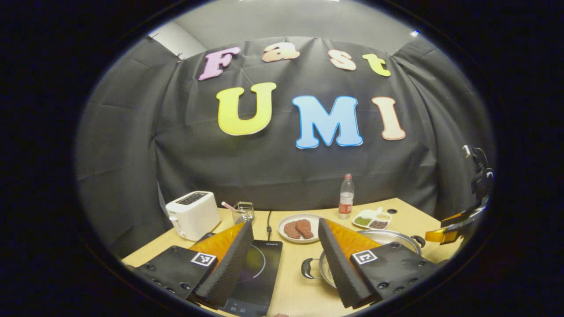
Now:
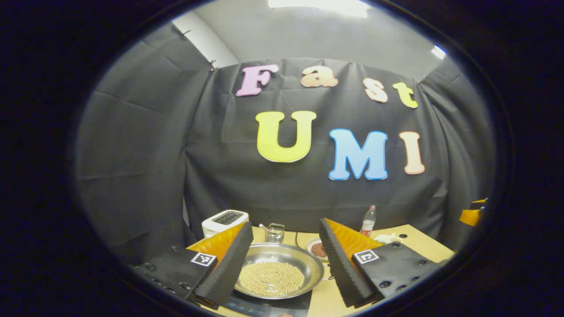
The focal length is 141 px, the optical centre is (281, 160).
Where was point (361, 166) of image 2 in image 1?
[330, 132]
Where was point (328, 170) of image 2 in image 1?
[295, 139]
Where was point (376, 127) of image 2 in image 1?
[344, 92]
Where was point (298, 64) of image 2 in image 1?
[260, 43]
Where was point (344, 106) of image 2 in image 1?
[307, 75]
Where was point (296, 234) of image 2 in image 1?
[269, 214]
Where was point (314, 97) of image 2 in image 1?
[275, 70]
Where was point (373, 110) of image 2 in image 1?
[341, 78]
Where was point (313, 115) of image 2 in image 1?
[273, 85]
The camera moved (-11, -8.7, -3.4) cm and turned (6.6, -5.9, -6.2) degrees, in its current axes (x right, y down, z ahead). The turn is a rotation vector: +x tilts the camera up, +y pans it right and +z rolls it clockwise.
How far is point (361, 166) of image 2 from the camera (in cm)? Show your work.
In image 1: (330, 132)
Lens distortion: too large to triangulate
Depth by eye ≈ 69.1 cm
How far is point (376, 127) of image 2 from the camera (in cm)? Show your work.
In image 1: (344, 92)
Lens distortion: too large to triangulate
Depth by eye ≈ 70.2 cm
